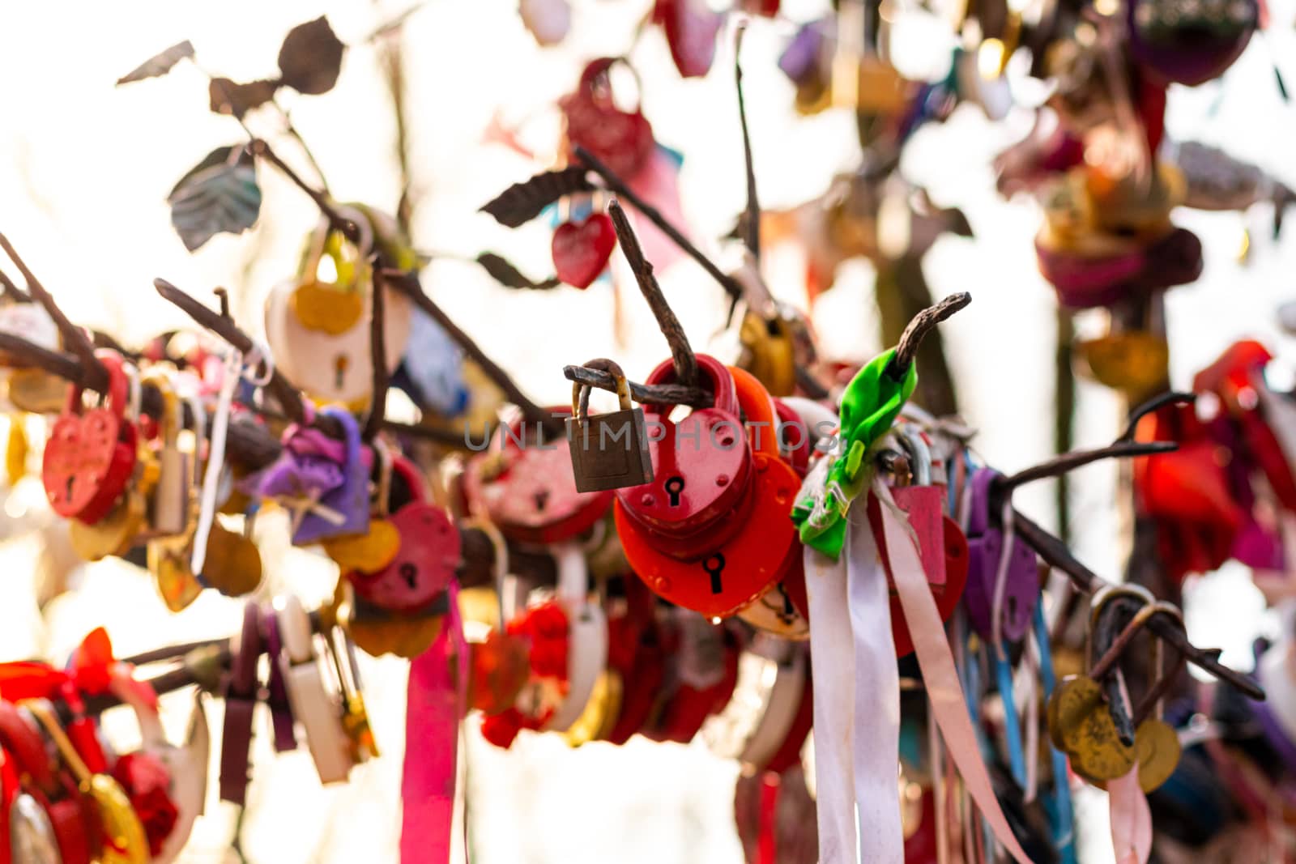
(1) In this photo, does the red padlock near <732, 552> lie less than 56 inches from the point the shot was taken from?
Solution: Yes
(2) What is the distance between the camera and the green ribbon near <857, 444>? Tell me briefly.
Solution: 34.1 inches, roughly.
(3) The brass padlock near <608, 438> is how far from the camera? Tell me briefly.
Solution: Roughly 31.4 inches from the viewpoint.
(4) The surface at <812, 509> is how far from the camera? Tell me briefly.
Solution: 34.4 inches from the camera.
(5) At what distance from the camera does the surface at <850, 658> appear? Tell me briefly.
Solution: It's roughly 34.5 inches from the lens.
